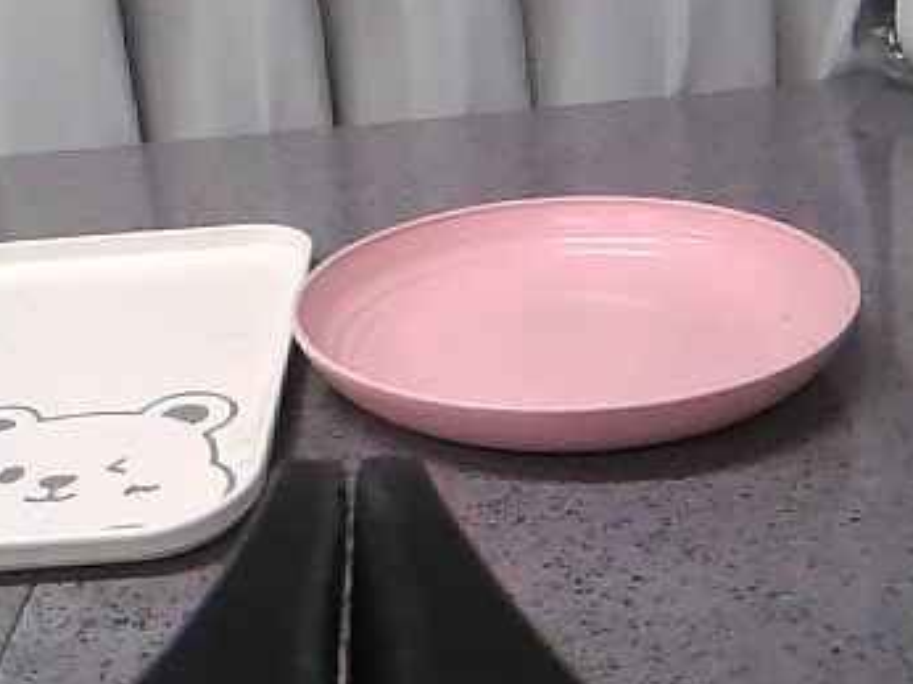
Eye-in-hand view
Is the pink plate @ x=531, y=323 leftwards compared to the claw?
no

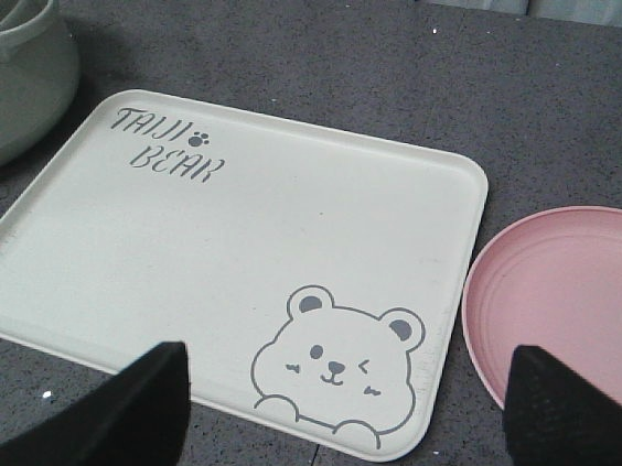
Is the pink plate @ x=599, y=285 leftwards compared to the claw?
no

